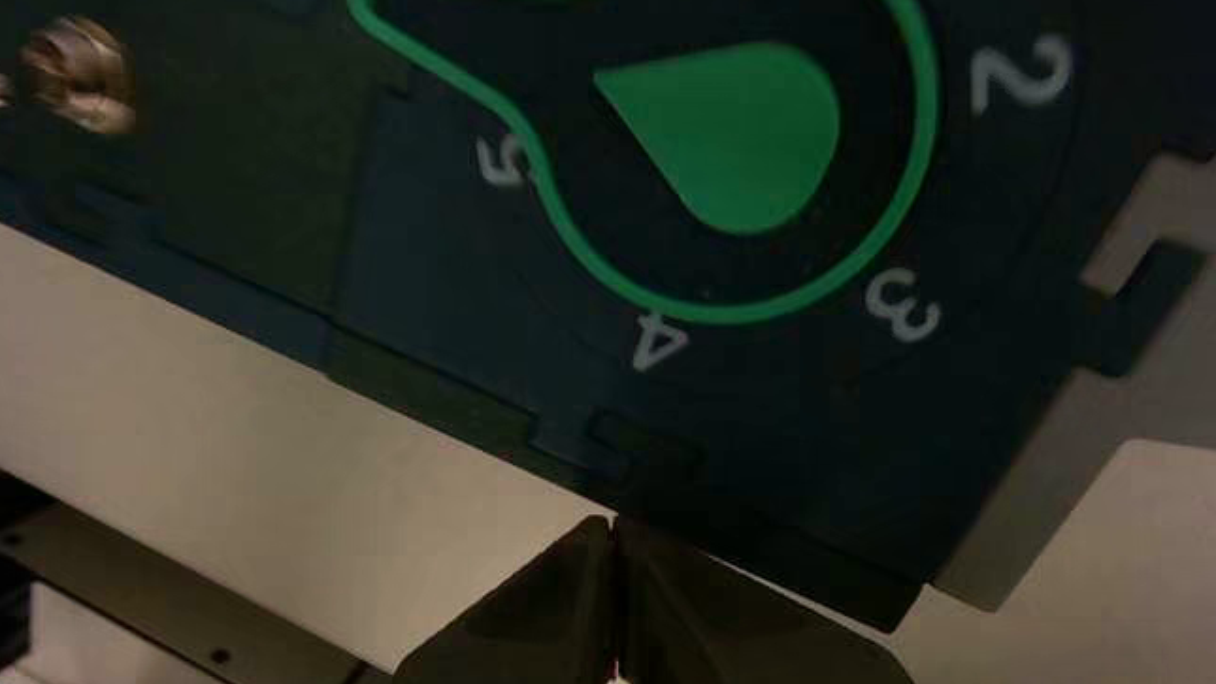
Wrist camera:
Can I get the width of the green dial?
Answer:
1.9 centimetres
